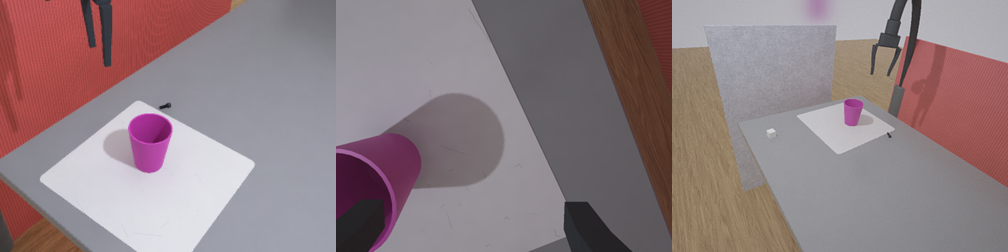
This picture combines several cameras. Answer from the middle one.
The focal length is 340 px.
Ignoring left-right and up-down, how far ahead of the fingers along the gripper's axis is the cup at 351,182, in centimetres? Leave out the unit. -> 18.1
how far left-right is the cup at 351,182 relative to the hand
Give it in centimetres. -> 12.9 left
